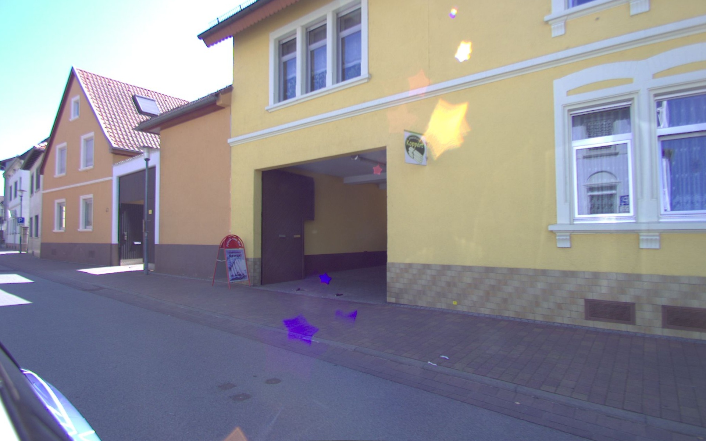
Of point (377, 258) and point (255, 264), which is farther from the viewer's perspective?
point (377, 258)

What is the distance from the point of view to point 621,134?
556 cm

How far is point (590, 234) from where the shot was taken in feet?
18.4

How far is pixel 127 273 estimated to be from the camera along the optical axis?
13537 mm

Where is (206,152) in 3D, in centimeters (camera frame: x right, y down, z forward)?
(-457, -210, 1187)

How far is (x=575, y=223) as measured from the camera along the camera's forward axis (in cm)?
564

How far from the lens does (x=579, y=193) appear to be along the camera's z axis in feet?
19.3

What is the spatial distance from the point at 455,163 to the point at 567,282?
2.69 meters

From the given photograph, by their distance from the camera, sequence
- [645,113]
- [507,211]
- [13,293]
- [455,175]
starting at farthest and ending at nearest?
[13,293] → [455,175] → [507,211] → [645,113]

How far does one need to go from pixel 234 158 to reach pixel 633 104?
9435 mm

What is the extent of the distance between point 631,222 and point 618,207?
0.43 metres

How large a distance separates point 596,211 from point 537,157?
47.2 inches

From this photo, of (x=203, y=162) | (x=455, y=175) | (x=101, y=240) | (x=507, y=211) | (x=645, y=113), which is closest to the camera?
(x=645, y=113)

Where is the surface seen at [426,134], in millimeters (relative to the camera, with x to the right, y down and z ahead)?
(1553, -1616, 7213)

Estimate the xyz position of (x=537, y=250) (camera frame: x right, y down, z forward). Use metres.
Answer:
(3.12, 0.50, 6.03)

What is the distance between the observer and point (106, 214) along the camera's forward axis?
56.9 feet

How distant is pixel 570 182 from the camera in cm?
578

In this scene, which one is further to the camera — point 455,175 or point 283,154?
point 283,154

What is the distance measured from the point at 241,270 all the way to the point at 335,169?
501 centimetres

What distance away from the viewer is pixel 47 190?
855 inches

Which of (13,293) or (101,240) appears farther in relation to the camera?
(101,240)

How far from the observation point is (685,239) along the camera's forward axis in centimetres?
496

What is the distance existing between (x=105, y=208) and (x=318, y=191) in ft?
36.7
